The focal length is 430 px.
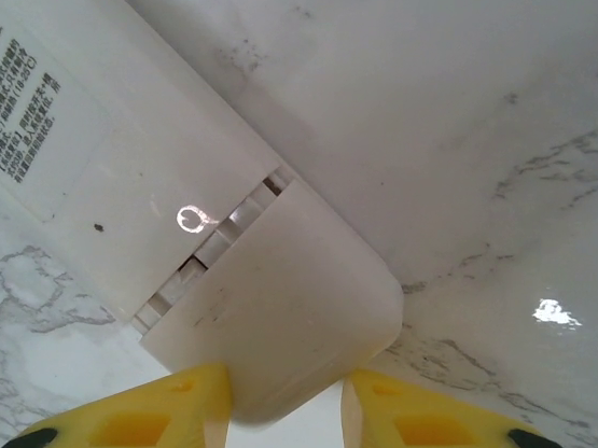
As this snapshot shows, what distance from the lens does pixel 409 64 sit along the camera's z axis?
7.7 centimetres

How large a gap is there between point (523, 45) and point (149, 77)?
2.55 inches

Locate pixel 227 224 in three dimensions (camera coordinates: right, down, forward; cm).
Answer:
(-1.3, 0.0, 8.0)

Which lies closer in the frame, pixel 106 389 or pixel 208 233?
pixel 208 233

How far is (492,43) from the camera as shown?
0.239 ft

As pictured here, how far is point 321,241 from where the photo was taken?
80 mm

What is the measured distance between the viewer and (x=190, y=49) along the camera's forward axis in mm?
86

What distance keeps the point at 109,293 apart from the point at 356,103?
0.06 meters

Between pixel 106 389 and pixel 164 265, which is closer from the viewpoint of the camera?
pixel 164 265

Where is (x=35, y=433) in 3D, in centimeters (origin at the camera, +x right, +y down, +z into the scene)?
(-3.9, 3.1, 6.1)

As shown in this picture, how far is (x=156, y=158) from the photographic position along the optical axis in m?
0.08

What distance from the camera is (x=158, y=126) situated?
7.7 centimetres

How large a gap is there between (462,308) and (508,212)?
0.02 meters

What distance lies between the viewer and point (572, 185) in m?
0.08

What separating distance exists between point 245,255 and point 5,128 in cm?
5.5

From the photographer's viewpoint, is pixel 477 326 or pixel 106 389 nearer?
pixel 477 326

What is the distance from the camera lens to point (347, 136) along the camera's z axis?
0.08 meters

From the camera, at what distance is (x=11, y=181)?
0.282ft

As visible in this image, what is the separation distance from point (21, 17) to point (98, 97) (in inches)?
0.82

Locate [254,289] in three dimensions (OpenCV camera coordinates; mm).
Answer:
(-9, 13, 82)

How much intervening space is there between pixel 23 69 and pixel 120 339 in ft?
0.24
